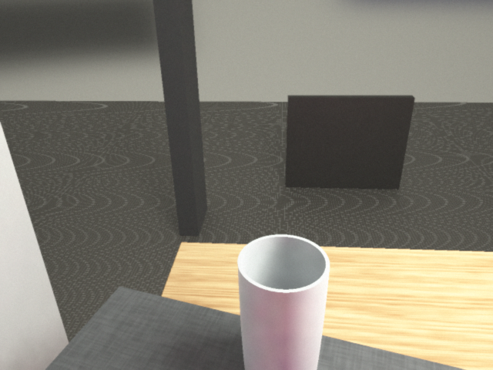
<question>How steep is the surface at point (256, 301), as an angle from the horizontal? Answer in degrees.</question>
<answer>90</answer>
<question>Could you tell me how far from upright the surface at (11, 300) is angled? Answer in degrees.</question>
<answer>0</answer>
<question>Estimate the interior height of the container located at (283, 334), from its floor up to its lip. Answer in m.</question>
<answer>0.17</answer>
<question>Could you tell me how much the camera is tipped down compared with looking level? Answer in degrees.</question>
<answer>28</answer>
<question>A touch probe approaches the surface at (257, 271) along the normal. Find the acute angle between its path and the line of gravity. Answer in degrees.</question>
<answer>89</answer>
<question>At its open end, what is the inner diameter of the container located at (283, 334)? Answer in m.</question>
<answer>0.10</answer>
